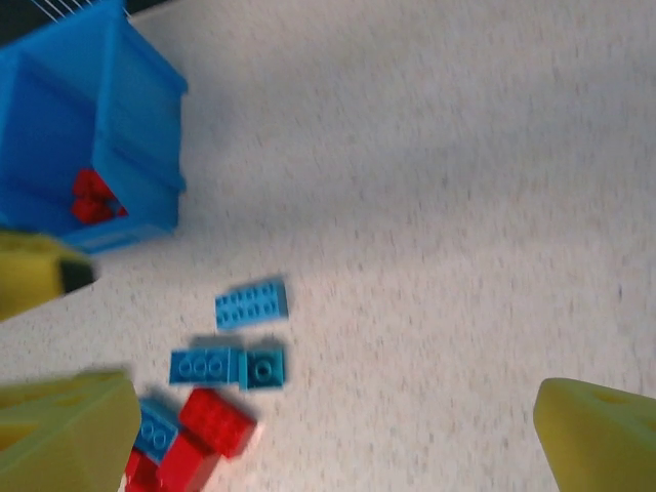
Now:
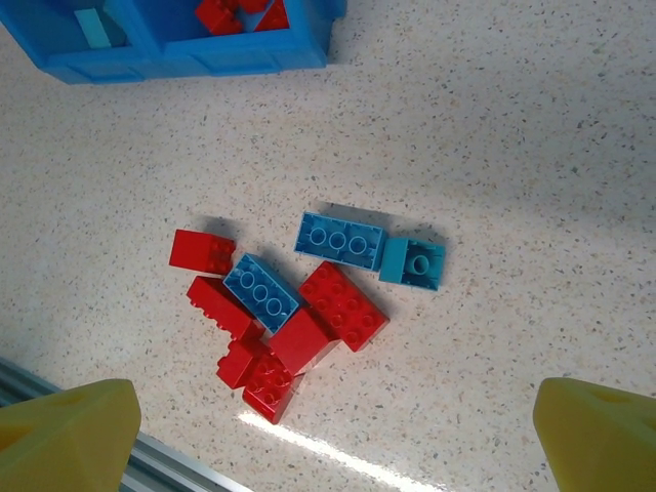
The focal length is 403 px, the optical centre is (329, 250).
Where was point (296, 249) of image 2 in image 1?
[171, 383]
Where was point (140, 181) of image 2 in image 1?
[44, 355]
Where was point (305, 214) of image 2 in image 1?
[173, 353]
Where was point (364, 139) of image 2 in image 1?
[214, 278]
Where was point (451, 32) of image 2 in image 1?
[260, 185]
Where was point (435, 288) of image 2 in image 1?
[281, 386]
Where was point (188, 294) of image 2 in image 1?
hidden
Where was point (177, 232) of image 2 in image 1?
hidden
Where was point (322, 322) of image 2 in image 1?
[198, 441]
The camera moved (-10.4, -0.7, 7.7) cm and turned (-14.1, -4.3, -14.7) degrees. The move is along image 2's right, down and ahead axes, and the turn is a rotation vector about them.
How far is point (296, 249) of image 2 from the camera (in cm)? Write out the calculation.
Same point in image 1: (171, 383)
Lens distortion: small
With the camera's turn undone = (171, 383) rotated by (14.1, 4.3, 14.7) degrees = (195, 241)
Disparity in x = 195 - 296 = -101 px
Pixels from centre = 195 - 329 = -134 px
Depth = (focal length × move right - pixels from centre × move ahead) / disparity = (403 × (-10.4) - (-134) × 7.7) / (-101) = (-4191.2 - (-1031.8)) / (-101) = -3159.4 / (-101) = 31.3 cm
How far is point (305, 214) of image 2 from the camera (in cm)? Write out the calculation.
Same point in image 1: (173, 353)
Lens distortion: small
With the camera's turn undone = (173, 353) rotated by (14.1, 4.3, 14.7) degrees = (202, 215)
Disparity in x = 202 - 305 = -103 px
Pixels from centre = 202 - 329 = -127 px
Depth = (focal length × move right - pixels from centre × move ahead) / disparity = (403 × (-10.4) - (-127) × 7.7) / (-103) = (-4191.2 - (-977.9)) / (-103) = -3213.3 / (-103) = 31.2 cm
